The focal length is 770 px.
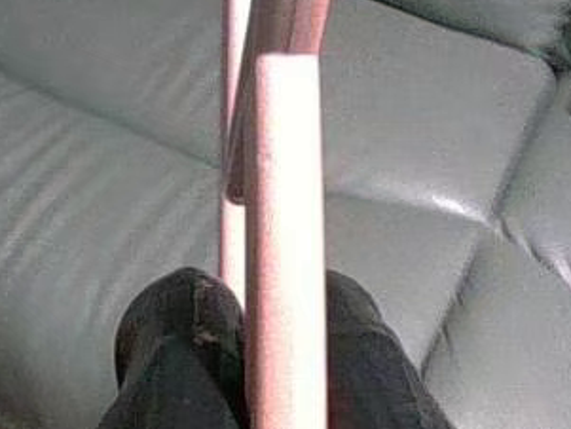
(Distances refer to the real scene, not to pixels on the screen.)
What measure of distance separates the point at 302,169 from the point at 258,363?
0.017 meters

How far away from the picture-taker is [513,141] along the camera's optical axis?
2.185 feet

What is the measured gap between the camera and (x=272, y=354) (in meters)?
0.065

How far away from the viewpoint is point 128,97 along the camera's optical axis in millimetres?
626

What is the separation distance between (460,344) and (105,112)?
32.5cm

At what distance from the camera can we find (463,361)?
1.564ft

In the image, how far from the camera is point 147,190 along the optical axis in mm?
536

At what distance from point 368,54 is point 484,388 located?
1.155 feet

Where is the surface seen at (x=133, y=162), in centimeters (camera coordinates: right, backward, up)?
(-11.2, -56.0, 3.8)

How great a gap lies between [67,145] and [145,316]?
501mm

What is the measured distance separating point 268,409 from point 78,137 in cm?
53.2

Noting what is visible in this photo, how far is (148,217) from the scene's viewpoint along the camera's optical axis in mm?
516

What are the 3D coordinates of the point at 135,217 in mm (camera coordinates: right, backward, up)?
(-102, -514, -2)

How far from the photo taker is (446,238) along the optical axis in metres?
0.560

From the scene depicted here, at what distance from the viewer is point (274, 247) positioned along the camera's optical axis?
0.066 metres

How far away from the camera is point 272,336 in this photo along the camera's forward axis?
0.213 ft

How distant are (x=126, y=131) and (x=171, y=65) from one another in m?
0.092

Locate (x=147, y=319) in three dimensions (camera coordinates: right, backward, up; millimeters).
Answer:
(-15, -82, -11)
